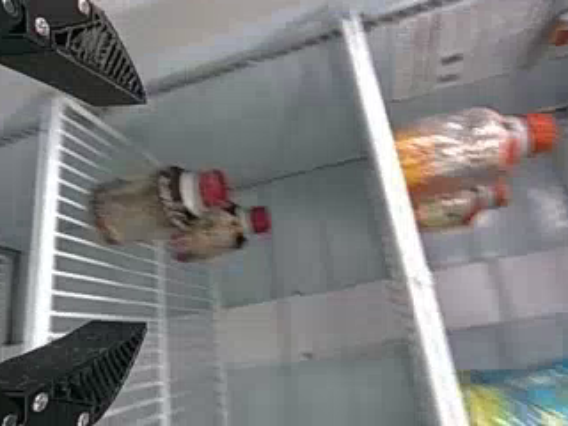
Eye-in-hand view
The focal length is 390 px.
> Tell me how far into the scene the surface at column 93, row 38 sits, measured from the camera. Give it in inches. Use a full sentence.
In camera coordinates, the surface at column 93, row 38 has a depth of 5 in.
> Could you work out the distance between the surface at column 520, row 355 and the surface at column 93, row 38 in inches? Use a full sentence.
The distance of the surface at column 520, row 355 from the surface at column 93, row 38 is about 23 in.
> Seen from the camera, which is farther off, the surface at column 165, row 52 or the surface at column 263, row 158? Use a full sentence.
Between the surface at column 165, row 52 and the surface at column 263, row 158, the more distant from the lens is the surface at column 263, row 158.
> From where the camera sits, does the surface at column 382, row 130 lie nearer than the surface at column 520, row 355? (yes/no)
Yes
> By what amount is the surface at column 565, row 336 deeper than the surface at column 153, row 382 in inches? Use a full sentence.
Along the optical axis, the surface at column 565, row 336 is offset behind the surface at column 153, row 382 by 3 in.
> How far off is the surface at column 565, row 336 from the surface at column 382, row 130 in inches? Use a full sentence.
The Euclidean distance from the surface at column 382, row 130 to the surface at column 565, row 336 measures 17 in.
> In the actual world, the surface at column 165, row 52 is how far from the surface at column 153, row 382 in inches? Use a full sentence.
The surface at column 165, row 52 and the surface at column 153, row 382 are 14 in apart.
